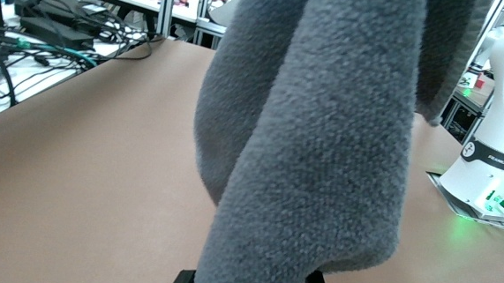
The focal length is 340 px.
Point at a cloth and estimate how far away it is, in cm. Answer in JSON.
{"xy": [312, 93], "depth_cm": 9.8}
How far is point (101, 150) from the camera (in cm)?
60.1
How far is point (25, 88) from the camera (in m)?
0.62
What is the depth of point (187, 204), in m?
0.55
